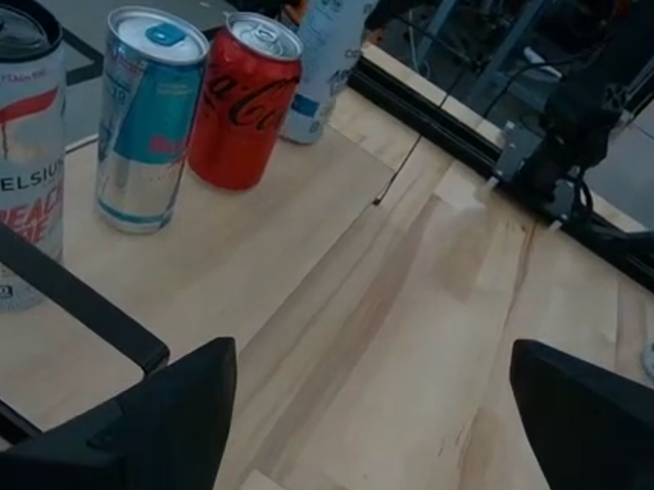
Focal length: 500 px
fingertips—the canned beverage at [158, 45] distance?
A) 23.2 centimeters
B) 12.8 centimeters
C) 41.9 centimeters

A

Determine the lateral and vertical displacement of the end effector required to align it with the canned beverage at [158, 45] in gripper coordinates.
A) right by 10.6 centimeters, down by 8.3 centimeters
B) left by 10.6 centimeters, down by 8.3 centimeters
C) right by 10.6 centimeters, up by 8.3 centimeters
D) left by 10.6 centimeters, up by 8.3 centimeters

D

